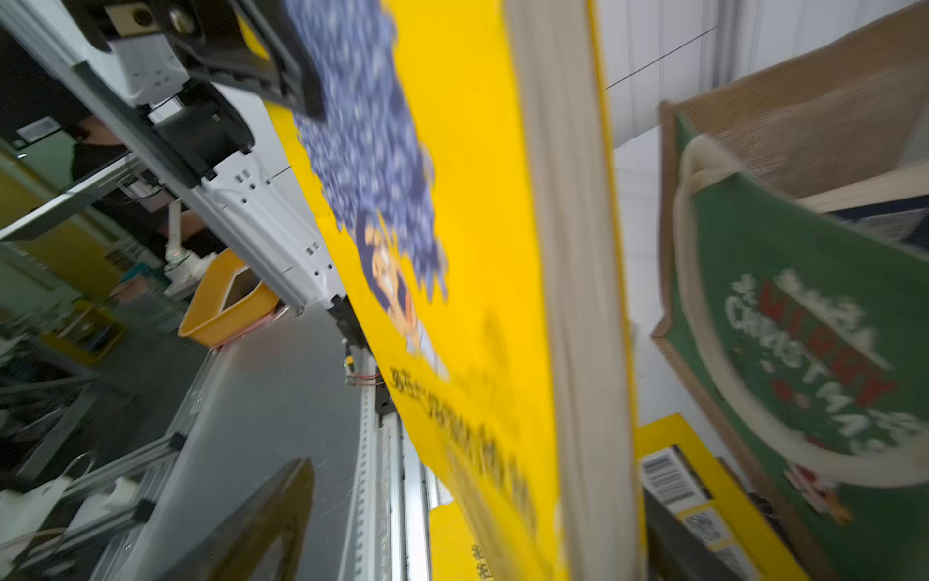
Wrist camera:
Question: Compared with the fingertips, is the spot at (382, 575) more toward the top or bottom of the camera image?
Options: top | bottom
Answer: bottom

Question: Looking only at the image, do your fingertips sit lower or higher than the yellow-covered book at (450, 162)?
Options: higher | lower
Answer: lower

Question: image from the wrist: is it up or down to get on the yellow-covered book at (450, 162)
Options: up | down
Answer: up

